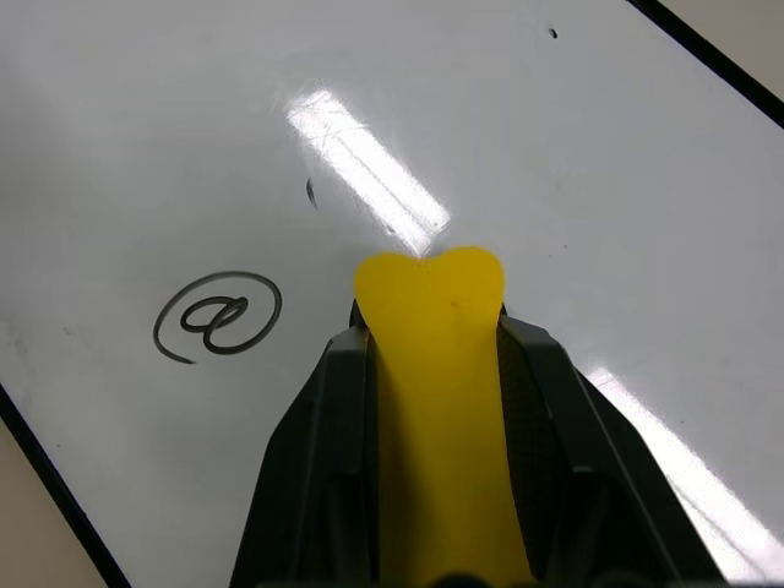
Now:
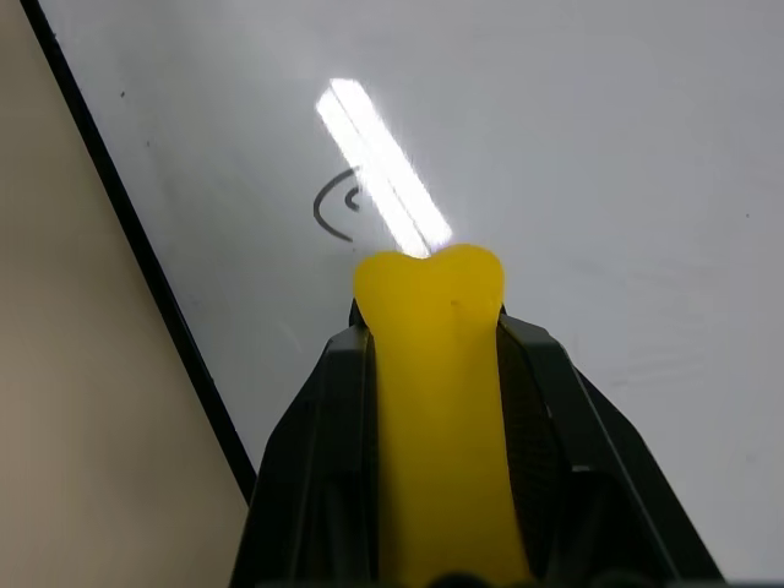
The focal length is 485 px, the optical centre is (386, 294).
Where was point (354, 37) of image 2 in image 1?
[165, 150]
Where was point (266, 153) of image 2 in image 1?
[101, 291]
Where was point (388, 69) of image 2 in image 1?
[203, 175]
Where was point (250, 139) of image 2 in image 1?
[84, 279]
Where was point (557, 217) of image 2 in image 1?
hidden
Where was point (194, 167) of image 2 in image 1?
[36, 320]
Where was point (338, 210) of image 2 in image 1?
[178, 333]
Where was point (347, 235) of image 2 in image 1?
[191, 357]
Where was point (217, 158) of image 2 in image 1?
[56, 306]
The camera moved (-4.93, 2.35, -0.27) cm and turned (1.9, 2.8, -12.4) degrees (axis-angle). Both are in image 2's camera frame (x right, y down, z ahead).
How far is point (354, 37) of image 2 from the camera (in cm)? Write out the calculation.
Match in image 1: (165, 150)
Lens distortion: small
Corrected for the turn = (165, 150) rotated by (-1.9, -2.8, 12.4) degrees = (174, 117)
Parallax in x = 174 - 354 = -180 px
Pixels from centre = 174 - 386 = -212 px
Depth = (focal length * move right - pixels from centre * move ahead) / parallax = (485 * (-4.93) - (-212) * (-0.27)) / (-180) = (-2391.05 - 57.24) / (-180) = -2448.29 / (-180) = 13.6 cm
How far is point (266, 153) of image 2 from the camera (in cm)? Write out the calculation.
Match in image 1: (101, 291)
Lens distortion: small
Corrected for the turn = (101, 291) rotated by (-1.9, -2.8, 12.4) degrees = (75, 242)
Parallax in x = 75 - 266 = -191 px
Pixels from centre = 75 - 386 = -311 px
Depth = (focal length * move right - pixels from centre * move ahead) / parallax = (485 * (-4.93) - (-311) * (-0.27)) / (-191) = (-2391.05 - 83.97) / (-191) = -2475.02 / (-191) = 13.0 cm
